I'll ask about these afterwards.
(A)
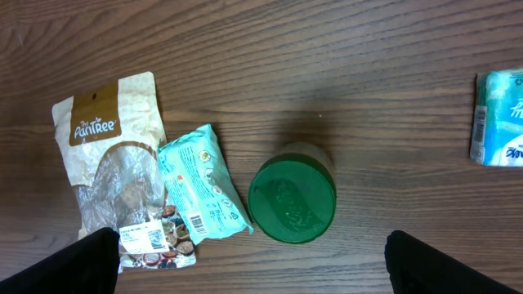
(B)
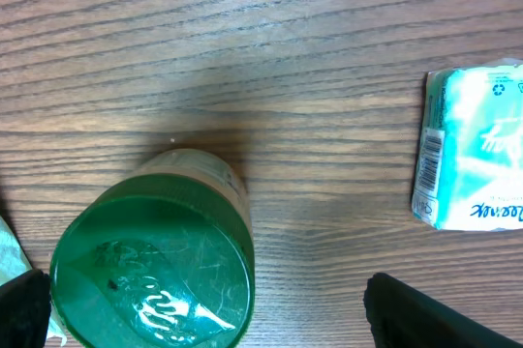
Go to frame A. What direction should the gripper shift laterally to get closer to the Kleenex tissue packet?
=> right
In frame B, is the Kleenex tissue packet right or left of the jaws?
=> right
